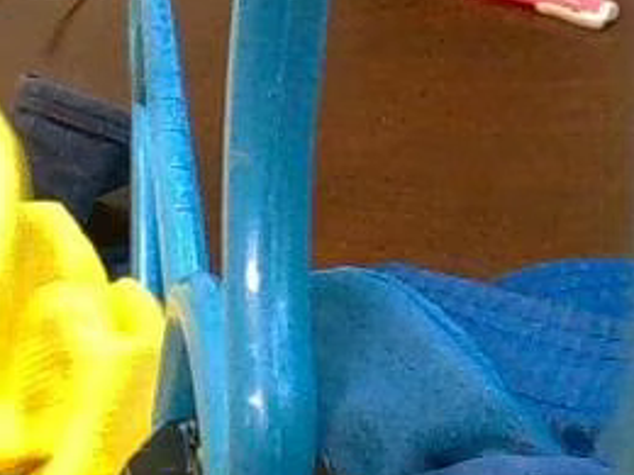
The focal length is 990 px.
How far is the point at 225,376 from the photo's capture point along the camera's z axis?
71 mm

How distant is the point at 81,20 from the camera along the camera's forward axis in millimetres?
617

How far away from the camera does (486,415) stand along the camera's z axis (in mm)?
204

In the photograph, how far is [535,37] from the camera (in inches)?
17.24

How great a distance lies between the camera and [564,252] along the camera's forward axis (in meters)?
0.320

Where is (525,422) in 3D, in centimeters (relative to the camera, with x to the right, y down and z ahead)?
(4.0, 3.7, 20.4)

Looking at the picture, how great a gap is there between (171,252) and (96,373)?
32mm

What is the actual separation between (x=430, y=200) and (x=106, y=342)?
9.25 inches

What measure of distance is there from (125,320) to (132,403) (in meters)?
0.016

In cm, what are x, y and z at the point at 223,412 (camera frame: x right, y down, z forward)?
(-0.7, 1.3, 7.1)

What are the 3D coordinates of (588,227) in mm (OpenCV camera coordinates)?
(82, -2, 329)

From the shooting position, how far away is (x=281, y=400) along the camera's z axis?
0.069 m

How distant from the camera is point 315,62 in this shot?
2.92 inches

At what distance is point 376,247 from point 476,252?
0.109 ft

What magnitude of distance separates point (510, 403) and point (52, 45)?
46.0cm

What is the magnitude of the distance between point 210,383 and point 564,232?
0.868ft

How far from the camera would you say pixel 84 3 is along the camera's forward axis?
2.103ft

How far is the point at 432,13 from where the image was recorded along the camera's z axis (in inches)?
18.95
